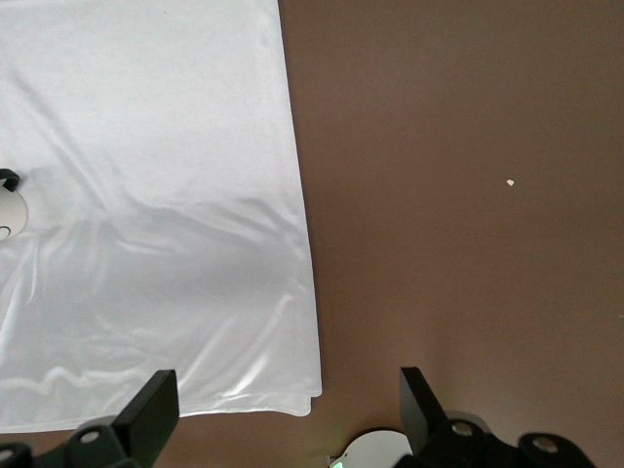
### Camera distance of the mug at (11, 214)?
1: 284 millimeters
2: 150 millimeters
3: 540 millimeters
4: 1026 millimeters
3

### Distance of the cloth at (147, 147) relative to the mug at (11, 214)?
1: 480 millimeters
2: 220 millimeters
2

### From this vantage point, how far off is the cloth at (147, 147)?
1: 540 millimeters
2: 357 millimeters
1

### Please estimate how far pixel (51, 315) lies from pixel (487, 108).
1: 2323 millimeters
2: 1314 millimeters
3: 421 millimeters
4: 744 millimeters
4

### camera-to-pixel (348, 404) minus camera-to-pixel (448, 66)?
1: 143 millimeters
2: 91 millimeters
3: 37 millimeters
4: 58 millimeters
1

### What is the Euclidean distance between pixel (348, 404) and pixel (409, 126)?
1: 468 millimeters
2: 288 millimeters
1

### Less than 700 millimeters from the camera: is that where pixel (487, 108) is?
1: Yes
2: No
1

